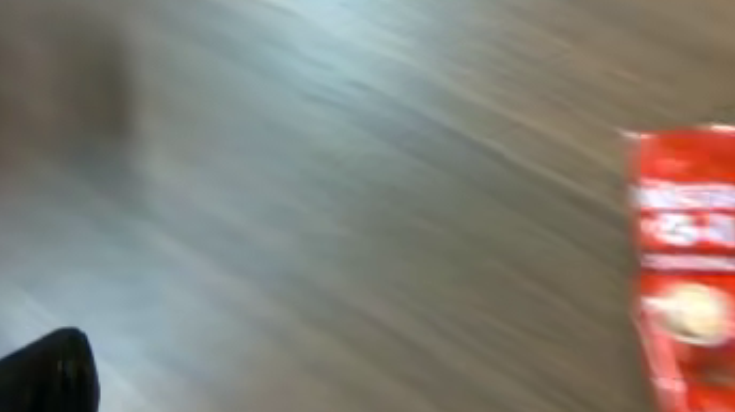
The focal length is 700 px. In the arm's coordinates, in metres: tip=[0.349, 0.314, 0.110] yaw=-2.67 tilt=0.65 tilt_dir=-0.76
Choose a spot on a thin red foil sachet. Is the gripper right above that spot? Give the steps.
Thin red foil sachet: pixel (695, 304)
Where the gripper would land: (526, 296)
Error right in the picture: about 0.048 m
Error up in the picture: about -0.001 m
Picture right, in the arm's axes = (cos(yaw), sin(yaw)) = (cos(-2.67), sin(-2.67)) = (-0.891, -0.454)
Picture up, in the arm's axes = (-sin(yaw), cos(yaw)) = (0.454, -0.891)
Move = error right * picture right + error up * picture up = 0.048 * (-0.891, -0.454) + (-0.001) * (0.454, -0.891) = (-0.043, -0.021) m
New position = tip + move = (0.349, 0.314) + (-0.043, -0.021) = (0.306, 0.293) m
Length of the move = sqrt((-0.043)^2 + (-0.021)^2) = 0.048 m
Lined up (within 0.02 m)? 0.048 >= 0.02, so no
